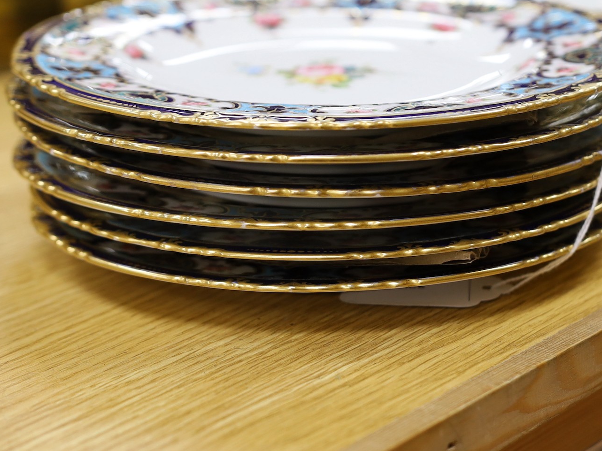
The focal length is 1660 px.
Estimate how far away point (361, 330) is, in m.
0.616
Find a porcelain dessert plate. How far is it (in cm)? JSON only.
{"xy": [318, 148], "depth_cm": 58.7}
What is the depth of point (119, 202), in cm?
60.6
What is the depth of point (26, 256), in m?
0.689
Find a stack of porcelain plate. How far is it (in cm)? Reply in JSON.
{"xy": [324, 133], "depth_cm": 59.2}
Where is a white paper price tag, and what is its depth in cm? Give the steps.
Location: (435, 295)
Endpoints: (341, 299), (512, 289)
Span in the image = sqrt((512 - 341)**2 + (299 - 289)**2) = 171 px
True span ~ 6.5 cm
Depth = focal length * true span / span in the image = 1660 * 6.5 / 171 = 63.1 cm
